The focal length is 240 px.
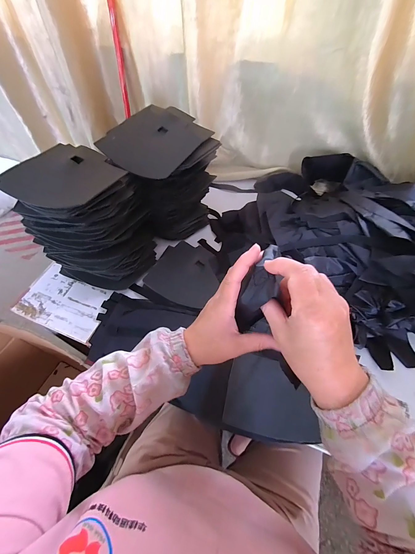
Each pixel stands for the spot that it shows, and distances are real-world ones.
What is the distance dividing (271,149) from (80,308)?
87.0 cm

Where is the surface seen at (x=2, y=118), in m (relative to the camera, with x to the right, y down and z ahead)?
(-1.071, -0.831, 1.261)

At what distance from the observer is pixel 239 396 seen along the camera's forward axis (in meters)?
0.483

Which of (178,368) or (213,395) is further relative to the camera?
(213,395)

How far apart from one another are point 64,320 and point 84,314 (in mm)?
53

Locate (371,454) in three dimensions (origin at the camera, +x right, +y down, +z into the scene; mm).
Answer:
(137, 147, 200)

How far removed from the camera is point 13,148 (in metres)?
1.362

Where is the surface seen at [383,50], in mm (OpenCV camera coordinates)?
(431, -554, 589)

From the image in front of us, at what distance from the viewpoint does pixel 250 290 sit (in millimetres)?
260

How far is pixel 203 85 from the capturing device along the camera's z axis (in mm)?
769

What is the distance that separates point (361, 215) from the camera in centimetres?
61.3

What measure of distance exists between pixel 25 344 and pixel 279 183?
4.085ft

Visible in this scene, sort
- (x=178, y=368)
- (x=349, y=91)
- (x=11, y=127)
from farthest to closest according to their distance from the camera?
(x=11, y=127), (x=349, y=91), (x=178, y=368)

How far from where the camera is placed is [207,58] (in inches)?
28.55

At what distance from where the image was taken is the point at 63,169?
0.533 m

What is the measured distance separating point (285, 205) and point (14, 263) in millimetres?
1832

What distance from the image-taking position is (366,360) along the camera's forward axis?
0.560 metres

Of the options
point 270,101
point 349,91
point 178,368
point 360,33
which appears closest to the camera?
point 178,368

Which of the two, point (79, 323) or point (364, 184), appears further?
point (364, 184)

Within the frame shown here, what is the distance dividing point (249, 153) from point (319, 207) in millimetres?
429

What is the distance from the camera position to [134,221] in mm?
609

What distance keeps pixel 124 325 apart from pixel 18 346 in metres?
0.708

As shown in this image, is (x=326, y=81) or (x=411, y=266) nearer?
(x=411, y=266)
